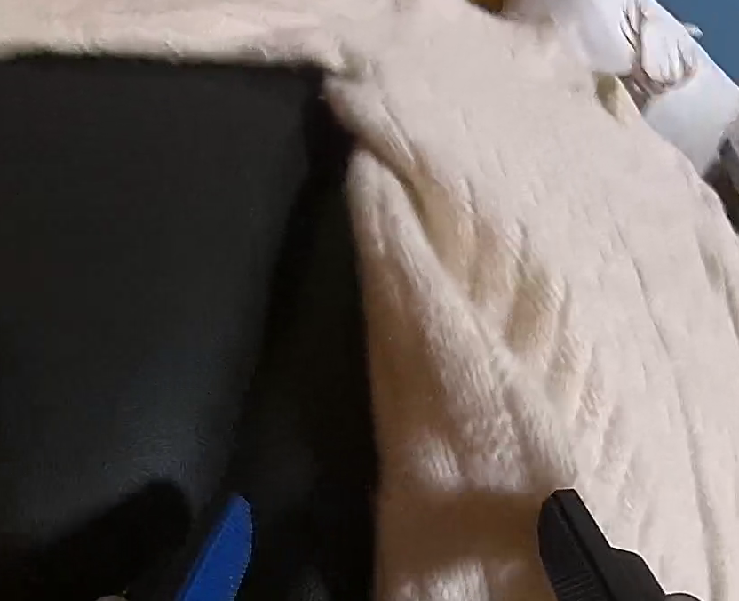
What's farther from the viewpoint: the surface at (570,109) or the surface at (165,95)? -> the surface at (570,109)
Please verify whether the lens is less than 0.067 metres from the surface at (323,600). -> no
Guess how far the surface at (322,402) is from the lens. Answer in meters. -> approximately 0.159 metres
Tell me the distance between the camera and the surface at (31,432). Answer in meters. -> approximately 0.115 metres
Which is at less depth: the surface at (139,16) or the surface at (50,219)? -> the surface at (50,219)
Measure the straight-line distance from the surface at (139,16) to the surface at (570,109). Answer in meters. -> approximately 0.303 metres
